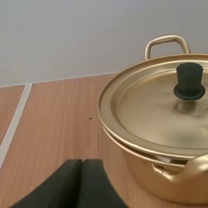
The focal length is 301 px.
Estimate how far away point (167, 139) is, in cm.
22.9
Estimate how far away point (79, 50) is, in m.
0.47
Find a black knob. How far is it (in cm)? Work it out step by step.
Location: (190, 80)
Edges: (189, 62), (189, 100)
Apparent size = 100 - 62 = 38 px
Real size ~ 3.3 cm
Depth = focal length * real size / apparent size = 301 * 3.3 / 38 = 26.1 cm
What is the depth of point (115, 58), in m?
0.48
